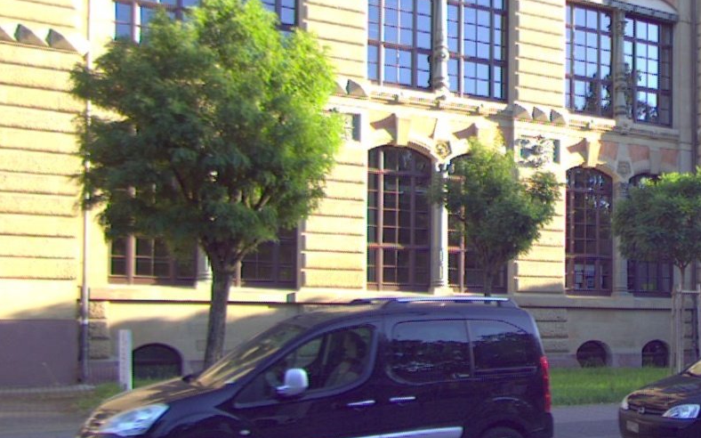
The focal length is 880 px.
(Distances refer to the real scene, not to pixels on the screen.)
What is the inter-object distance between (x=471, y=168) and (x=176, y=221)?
209 inches

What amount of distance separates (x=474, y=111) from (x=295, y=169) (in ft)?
32.5

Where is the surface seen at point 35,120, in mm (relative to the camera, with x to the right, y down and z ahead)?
(-6013, -1786, 19378)

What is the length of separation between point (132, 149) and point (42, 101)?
6.70 m

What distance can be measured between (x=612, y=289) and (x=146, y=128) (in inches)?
582

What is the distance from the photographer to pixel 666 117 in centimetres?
2540

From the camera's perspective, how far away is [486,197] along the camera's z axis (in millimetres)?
16178

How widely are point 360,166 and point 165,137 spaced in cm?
873

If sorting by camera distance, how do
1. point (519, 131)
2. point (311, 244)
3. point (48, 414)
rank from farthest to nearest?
point (519, 131) > point (311, 244) > point (48, 414)

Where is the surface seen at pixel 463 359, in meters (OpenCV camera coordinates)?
(1.07, 1.30, 8.38)

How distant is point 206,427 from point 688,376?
17.8 feet

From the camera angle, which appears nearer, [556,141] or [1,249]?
[1,249]

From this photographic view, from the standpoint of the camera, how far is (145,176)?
14220mm

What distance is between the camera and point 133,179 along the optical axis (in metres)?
14.7

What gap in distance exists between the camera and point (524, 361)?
27.4 ft

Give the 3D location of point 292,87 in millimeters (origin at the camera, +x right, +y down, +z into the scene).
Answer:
(-827, -1969, 14596)

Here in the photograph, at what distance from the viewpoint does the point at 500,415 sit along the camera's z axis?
8394 millimetres

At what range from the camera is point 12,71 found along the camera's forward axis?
19.3 metres

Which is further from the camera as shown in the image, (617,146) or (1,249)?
(617,146)

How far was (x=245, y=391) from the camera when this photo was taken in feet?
25.2

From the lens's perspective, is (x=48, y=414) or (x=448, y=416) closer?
(x=448, y=416)

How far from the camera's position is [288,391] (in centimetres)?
768

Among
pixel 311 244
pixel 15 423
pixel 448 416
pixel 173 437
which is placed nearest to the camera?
pixel 173 437
